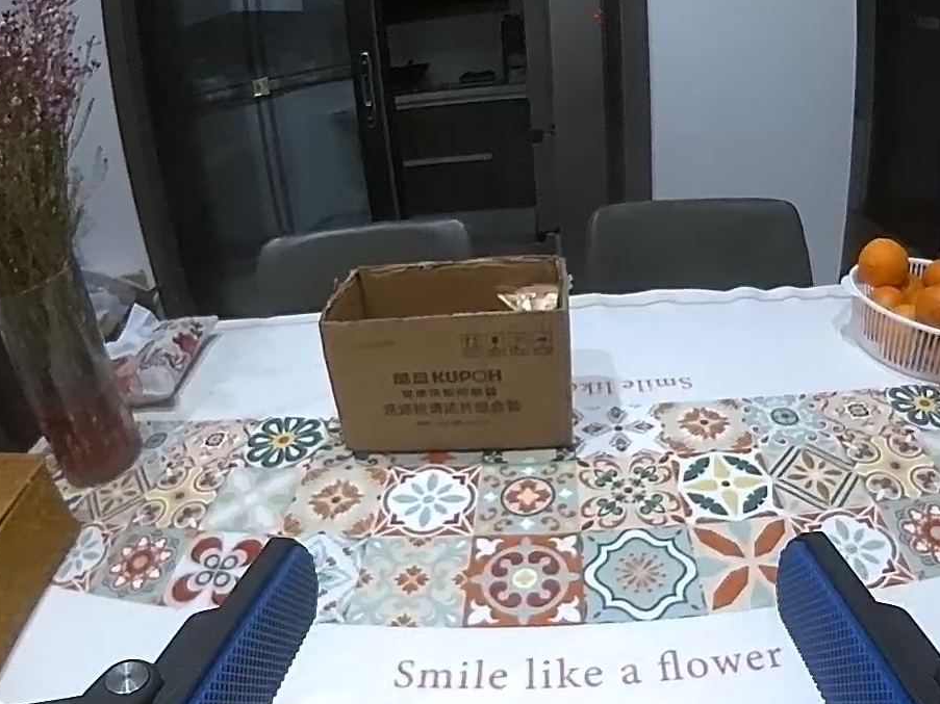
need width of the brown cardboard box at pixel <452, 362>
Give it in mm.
about 233 mm

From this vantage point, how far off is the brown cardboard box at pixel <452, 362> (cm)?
about 58.4 cm

